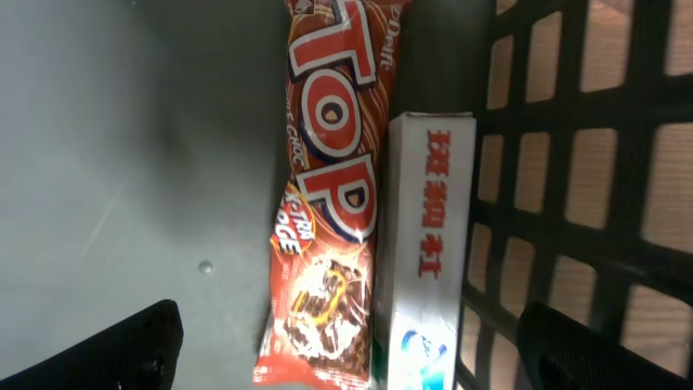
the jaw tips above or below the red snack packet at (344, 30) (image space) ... below
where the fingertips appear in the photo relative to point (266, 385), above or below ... above
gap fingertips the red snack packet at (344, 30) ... 4.1 in
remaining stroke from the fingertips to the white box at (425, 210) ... 1.2 in
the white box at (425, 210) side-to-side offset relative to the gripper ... 1.0 in right
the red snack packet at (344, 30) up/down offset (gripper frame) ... 2.7 in up
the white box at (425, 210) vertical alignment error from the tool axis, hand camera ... 0.7 in up
